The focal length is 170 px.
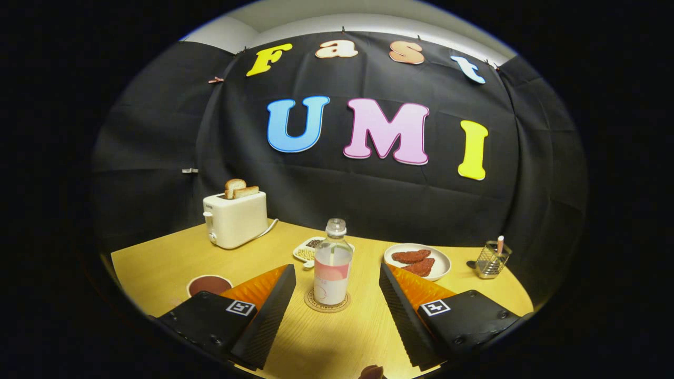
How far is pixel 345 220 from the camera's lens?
714mm

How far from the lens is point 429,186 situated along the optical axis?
0.620m

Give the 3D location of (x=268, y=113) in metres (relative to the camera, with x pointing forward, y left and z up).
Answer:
(0.712, 0.366, 0.475)

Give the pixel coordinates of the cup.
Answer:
(209, 285)

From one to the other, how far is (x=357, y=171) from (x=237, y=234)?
19.80 inches

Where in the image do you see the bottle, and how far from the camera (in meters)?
(332,263), 0.215 meters

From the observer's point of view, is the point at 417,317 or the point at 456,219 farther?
the point at 456,219

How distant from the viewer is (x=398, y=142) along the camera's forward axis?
620 mm

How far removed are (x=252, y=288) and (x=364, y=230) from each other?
0.636 metres

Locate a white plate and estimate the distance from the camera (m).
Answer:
[442, 263], 0.387 m

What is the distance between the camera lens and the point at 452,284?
30.5cm

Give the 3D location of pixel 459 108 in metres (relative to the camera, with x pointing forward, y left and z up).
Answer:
(0.529, -0.518, 0.443)

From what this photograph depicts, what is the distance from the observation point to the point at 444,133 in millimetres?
570

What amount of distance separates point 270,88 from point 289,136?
14.92 inches

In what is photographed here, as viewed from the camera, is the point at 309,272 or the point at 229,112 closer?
the point at 309,272

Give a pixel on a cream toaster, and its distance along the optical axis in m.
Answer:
(235, 219), 0.425 m

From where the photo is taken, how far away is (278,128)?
71.3cm

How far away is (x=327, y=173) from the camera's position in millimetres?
698

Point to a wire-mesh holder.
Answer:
(492,259)

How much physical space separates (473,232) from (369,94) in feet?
2.736

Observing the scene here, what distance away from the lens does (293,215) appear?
0.766 metres

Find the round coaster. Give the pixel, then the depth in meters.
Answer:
[328, 308], 0.223 meters

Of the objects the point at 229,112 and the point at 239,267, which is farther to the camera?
the point at 229,112
